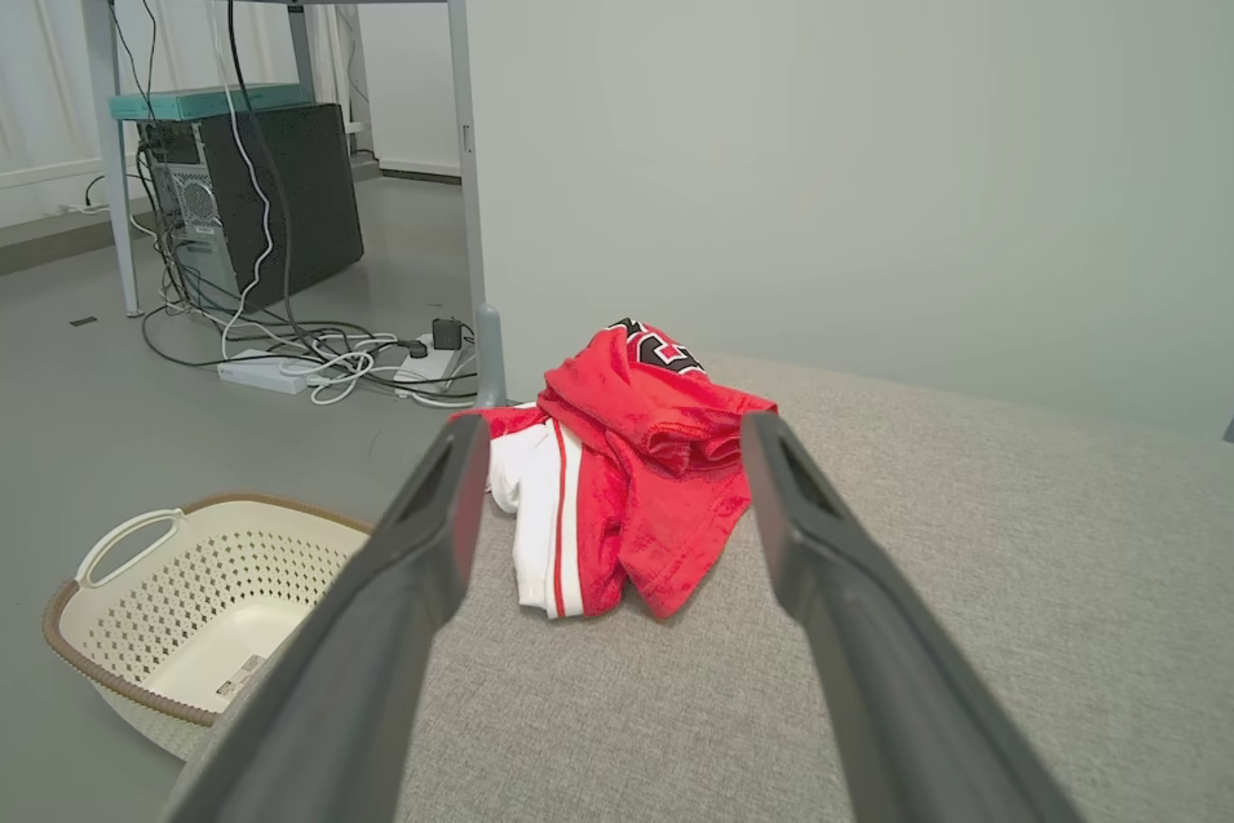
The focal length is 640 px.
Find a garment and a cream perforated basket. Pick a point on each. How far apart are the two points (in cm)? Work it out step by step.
Garment: at (615, 476), depth ≈ 32.7 cm
Cream perforated basket: at (168, 627), depth ≈ 67.9 cm
Difference across the image ≈ 54.3 cm
Depth difference = 67.9 - 32.7 = 35.2 cm
Total distance = √(difference across the image² + depth difference²) = √(54.3² + 35.2²) = 64.7 cm
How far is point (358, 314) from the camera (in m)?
1.676
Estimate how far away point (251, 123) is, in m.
1.485
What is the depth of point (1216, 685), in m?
0.253
